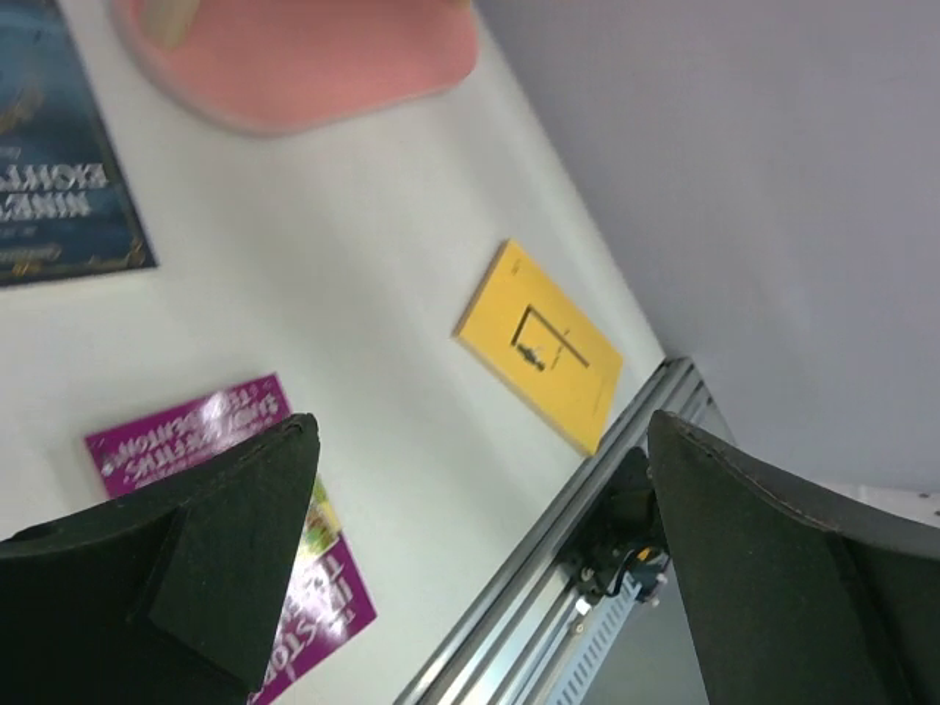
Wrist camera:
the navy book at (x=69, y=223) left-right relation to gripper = left
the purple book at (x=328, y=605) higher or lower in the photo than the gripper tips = lower
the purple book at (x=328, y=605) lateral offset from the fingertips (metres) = 0.11 to the left
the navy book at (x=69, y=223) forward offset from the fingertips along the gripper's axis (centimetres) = 21
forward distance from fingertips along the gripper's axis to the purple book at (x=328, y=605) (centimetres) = 4
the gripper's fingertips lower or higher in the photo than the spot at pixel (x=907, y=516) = higher
